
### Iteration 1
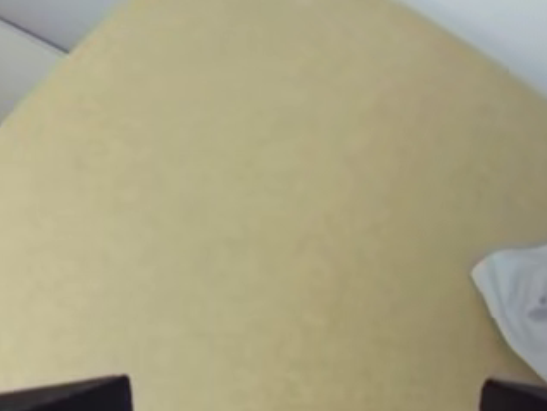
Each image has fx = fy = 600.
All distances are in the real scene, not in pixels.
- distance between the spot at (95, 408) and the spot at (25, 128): 33.9 cm
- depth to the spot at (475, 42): 55.6 cm
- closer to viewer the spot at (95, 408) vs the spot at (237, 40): The spot at (95, 408)
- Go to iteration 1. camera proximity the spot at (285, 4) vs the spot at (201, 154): The spot at (201, 154)
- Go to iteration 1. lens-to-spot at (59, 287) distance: 34.2 cm

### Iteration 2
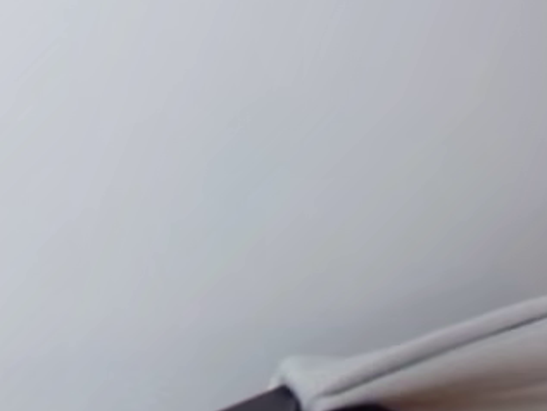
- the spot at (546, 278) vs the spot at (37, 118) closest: The spot at (37, 118)
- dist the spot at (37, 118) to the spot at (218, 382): 30.3 cm
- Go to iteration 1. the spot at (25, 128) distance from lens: 38.6 cm

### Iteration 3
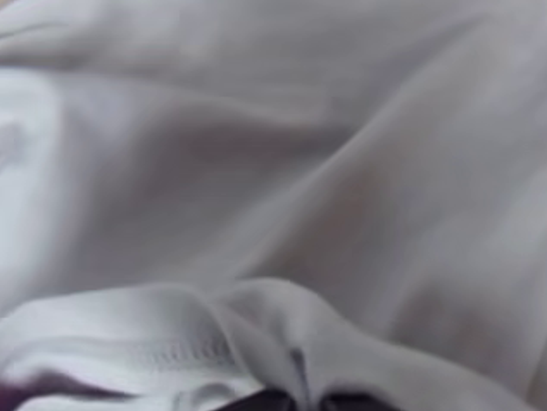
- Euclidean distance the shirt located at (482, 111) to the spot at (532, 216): 4.9 cm

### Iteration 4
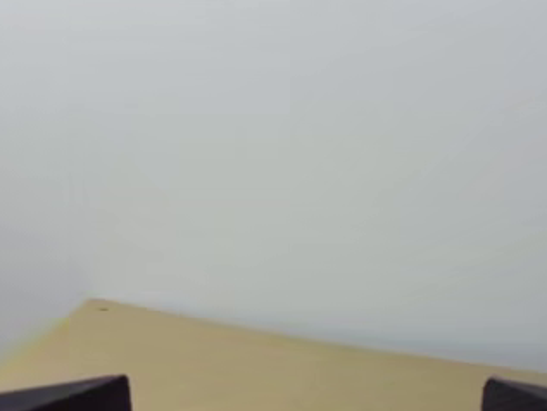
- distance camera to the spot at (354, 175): 55.7 cm
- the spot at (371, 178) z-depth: 55.6 cm
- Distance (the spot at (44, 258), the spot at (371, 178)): 35.0 cm
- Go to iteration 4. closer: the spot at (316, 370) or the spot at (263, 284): The spot at (316, 370)
